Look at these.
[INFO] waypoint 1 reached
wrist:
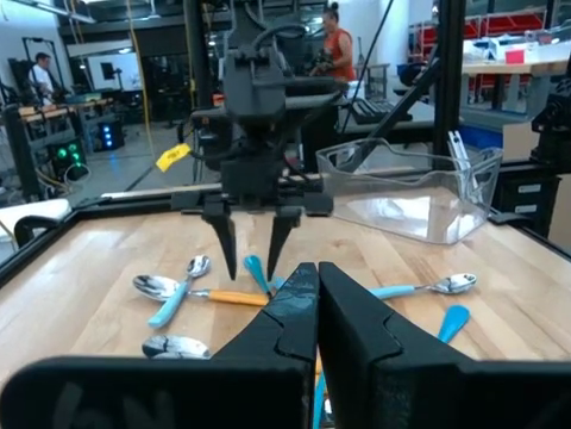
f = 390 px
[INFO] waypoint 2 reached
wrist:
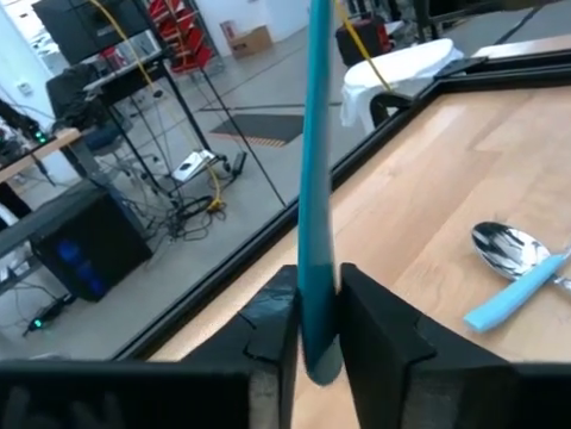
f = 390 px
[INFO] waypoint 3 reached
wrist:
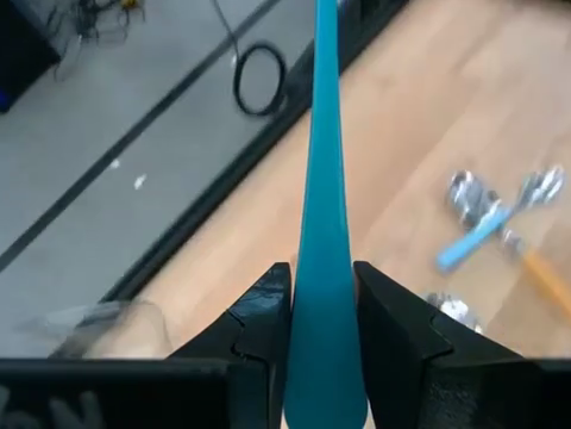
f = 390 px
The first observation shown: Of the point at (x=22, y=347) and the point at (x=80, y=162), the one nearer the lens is the point at (x=22, y=347).
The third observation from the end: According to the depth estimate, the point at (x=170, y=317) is forty-two centimetres from the camera.
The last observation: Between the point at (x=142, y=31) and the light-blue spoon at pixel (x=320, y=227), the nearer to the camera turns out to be the light-blue spoon at pixel (x=320, y=227).
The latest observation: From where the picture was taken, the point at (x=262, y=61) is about one hundred sixty-four centimetres away.
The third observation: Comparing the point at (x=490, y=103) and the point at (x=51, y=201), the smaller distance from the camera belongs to the point at (x=490, y=103).
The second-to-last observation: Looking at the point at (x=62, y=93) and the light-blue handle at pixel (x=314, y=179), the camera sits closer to the light-blue handle at pixel (x=314, y=179).
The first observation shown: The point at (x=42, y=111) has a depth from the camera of three hundred forty-nine centimetres.
